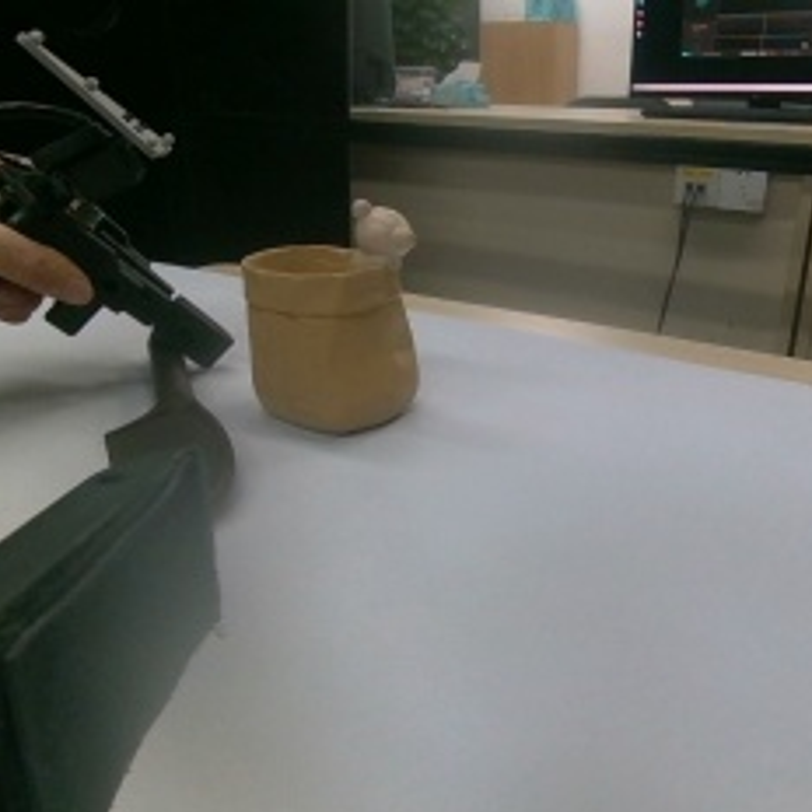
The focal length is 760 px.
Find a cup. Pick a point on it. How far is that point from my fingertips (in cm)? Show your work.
Where the fingertips would meet: at (573, 463), depth ≈ 11.2 cm
Cup: at (327, 309), depth ≈ 34.8 cm
Ahead = object depth - fingertip depth = 34.8 - 11.2 = 23.6 cm
Right of the fingertips ≈ -9.4 cm
Down from the fingertips ≈ -5.7 cm
Total distance = √(ahead² + right² + down²) = √(23.6² + (-9.4)² + (-5.7)²) = 26.0 cm
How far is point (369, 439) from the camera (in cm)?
36.8
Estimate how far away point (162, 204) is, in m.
1.16
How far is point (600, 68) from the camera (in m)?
2.13
